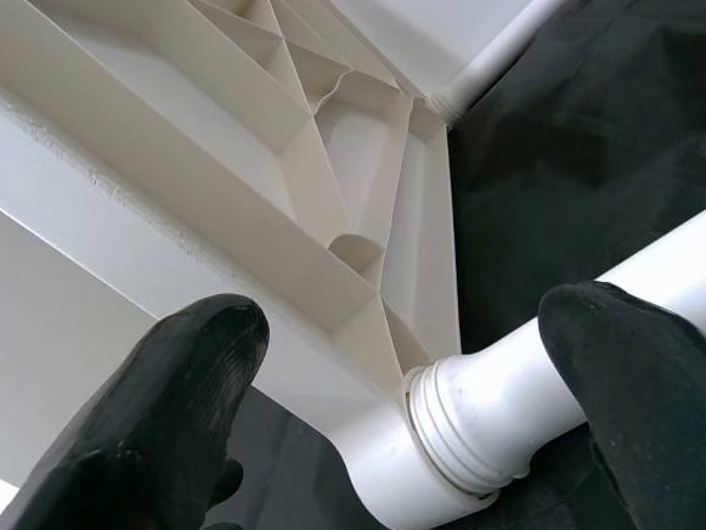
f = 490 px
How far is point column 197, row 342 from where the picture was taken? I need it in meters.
0.073 meters
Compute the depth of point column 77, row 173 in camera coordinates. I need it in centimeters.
14.7 centimeters
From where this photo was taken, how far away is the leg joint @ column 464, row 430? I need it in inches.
6.4 inches
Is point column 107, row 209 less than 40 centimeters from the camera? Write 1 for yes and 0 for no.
1
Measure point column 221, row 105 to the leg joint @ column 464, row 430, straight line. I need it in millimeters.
204 millimeters
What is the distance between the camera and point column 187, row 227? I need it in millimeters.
161 millimeters
